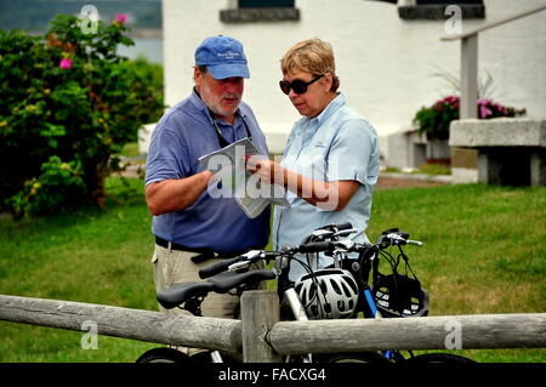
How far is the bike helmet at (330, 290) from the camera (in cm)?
839.8
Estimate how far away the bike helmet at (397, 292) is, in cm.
859.4
